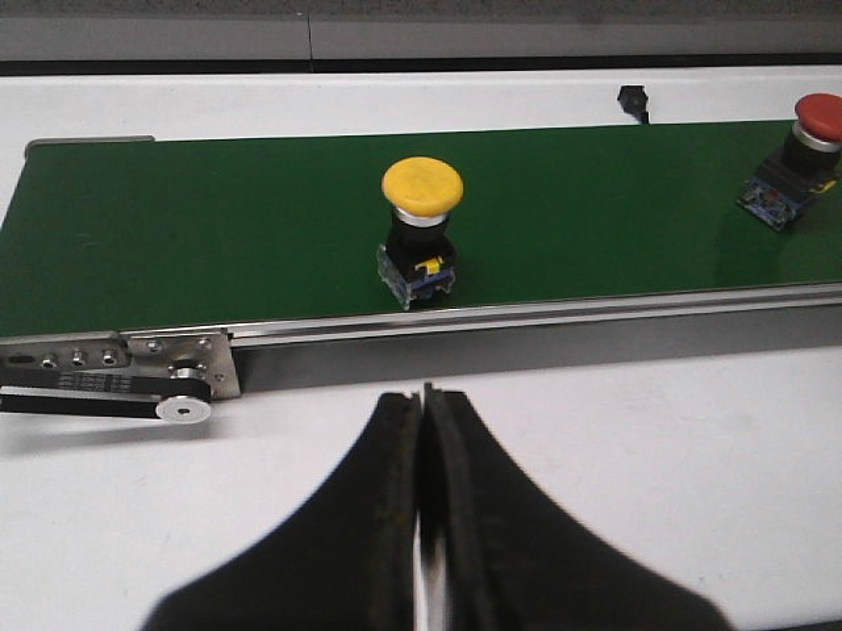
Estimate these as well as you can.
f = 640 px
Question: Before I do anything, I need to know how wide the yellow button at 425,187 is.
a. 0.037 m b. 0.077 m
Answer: a

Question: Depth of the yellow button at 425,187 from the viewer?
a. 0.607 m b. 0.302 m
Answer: b

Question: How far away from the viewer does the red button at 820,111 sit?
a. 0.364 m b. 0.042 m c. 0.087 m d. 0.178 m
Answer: a

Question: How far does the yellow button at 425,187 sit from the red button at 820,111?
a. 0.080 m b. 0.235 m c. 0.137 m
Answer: b

